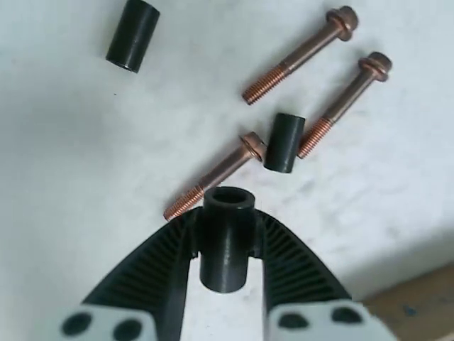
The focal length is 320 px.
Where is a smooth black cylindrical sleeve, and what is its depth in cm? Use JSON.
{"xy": [227, 256], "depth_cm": 12.2}
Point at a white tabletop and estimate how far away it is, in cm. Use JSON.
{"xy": [72, 142], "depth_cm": 18.3}
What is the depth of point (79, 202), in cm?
19.0
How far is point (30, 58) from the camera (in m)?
0.171
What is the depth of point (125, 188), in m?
0.193
